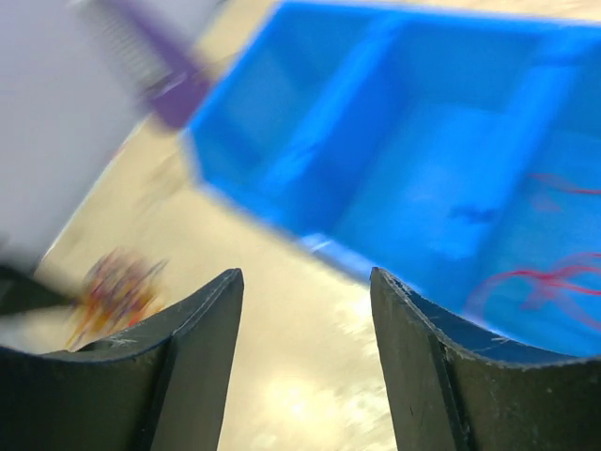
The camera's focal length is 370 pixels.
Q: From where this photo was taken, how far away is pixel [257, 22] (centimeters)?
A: roughly 62.2 cm
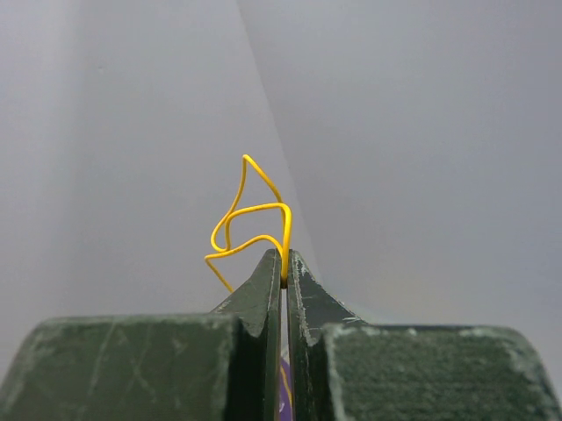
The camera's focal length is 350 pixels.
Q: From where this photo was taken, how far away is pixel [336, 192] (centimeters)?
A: roughly 73.9 cm
